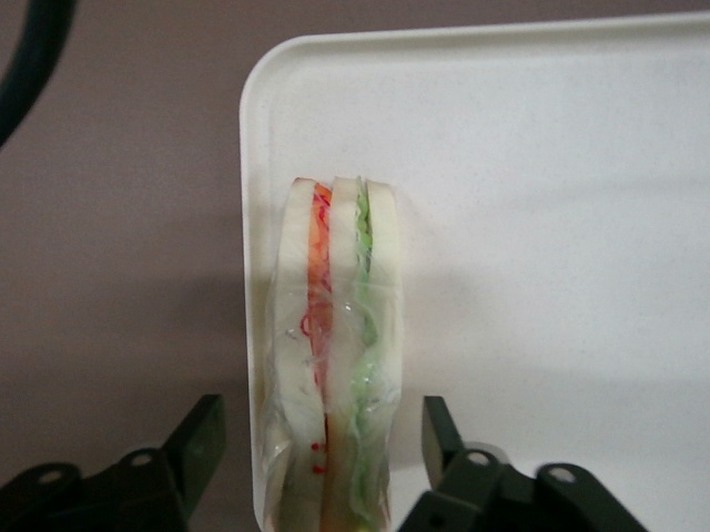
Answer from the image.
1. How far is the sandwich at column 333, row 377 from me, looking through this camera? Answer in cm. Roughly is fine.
15 cm
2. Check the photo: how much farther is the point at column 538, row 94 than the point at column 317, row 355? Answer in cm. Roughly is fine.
4 cm
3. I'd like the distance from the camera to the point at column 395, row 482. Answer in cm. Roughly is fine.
22 cm
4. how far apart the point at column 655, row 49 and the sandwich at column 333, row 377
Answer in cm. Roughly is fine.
19 cm
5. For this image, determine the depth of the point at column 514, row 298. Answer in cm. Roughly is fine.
20 cm
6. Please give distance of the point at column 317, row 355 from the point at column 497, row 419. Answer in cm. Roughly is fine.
11 cm
